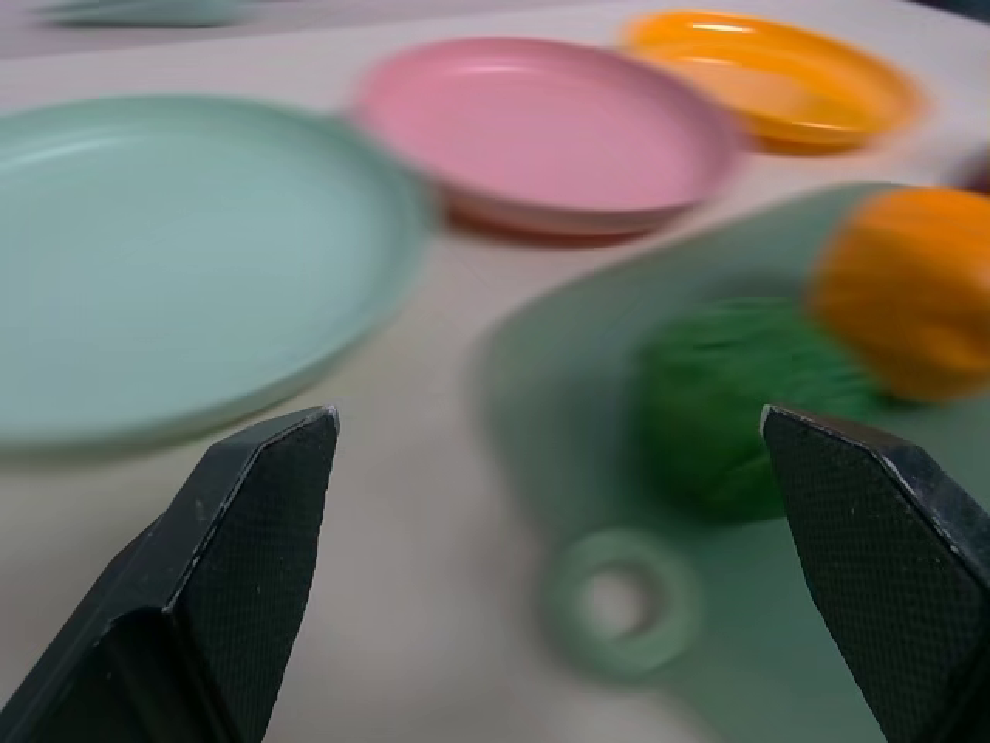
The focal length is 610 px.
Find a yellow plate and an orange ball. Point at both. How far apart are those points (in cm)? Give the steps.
Yellow plate: pixel (809, 92), depth ≈ 42.4 cm
Orange ball: pixel (902, 279), depth ≈ 17.9 cm
Gap across the image ≈ 19.8 cm
Depth gap = 42.4 − 17.9 = 24.5 cm
Total distance = √(gap across the image² + depth gap²) = √(19.8² + 24.5²) = 31.5 cm
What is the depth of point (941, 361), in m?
0.18
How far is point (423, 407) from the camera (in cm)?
19.1
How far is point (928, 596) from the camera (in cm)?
6.4
